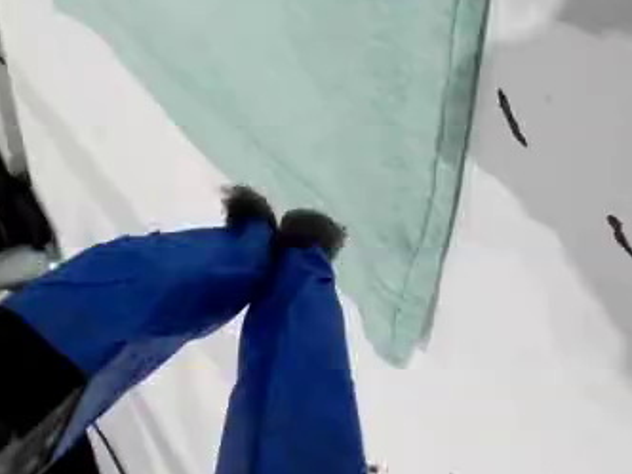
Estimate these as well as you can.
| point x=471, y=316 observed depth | 20 cm |
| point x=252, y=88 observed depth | 26 cm |
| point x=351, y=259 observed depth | 24 cm |
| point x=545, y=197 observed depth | 17 cm |
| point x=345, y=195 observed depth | 23 cm |
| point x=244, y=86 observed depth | 27 cm |
